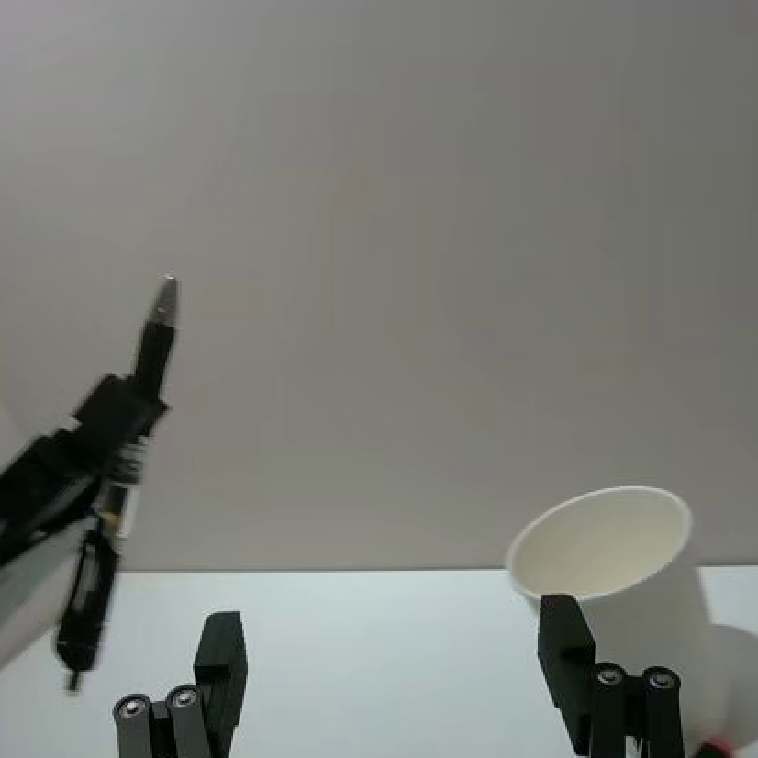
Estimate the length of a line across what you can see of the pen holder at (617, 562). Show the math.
Physical span ~ 10.9 cm
Opposite edges: (556, 507), (722, 660)
Apparent span = sqrt((722 - 556)**2 + (660 - 507)**2) = 226 px
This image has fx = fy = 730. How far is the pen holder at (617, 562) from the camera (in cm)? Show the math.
Depth = focal length * physical span / apparent span = 730 * 10.9 / 226 = 35.2 cm
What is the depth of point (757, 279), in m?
0.36
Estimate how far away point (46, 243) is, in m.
0.66
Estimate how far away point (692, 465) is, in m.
0.44
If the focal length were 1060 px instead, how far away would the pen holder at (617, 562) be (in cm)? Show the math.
Depth = focal length * physical span / apparent span = 1060 * 10.9 / 226 = 51.1 cm
